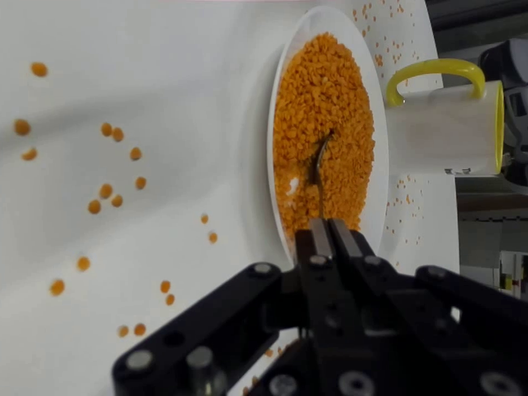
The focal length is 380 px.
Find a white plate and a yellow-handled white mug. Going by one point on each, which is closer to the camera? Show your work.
White plate: at (324, 20), depth ≈ 22.8 cm
Yellow-handled white mug: at (446, 121), depth ≈ 31.8 cm
Compare the depths: 22.8 < 31.8
Answer: white plate
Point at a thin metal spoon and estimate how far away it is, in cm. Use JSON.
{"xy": [316, 180], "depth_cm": 22.8}
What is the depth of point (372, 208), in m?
0.312
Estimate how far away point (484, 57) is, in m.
1.330
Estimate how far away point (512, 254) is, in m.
2.069
